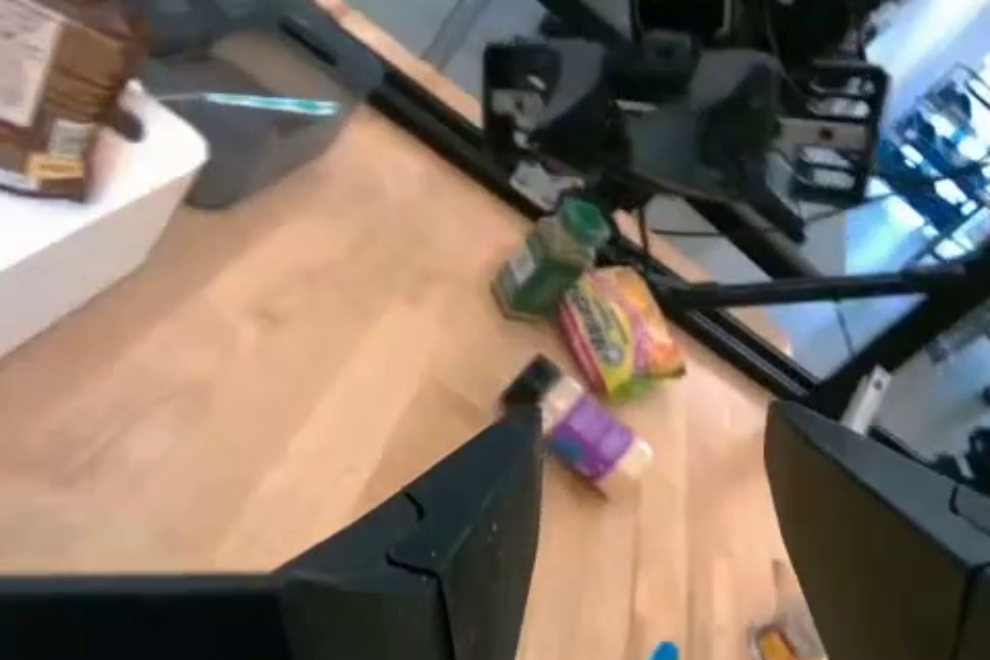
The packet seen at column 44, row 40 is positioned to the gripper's left.
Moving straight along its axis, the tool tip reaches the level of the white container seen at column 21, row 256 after 147 millimeters.
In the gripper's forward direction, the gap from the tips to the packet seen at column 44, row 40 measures 242 millimeters.
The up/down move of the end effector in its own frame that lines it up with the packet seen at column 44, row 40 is 67 millimeters up.
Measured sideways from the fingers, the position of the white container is 226 millimeters to the left.
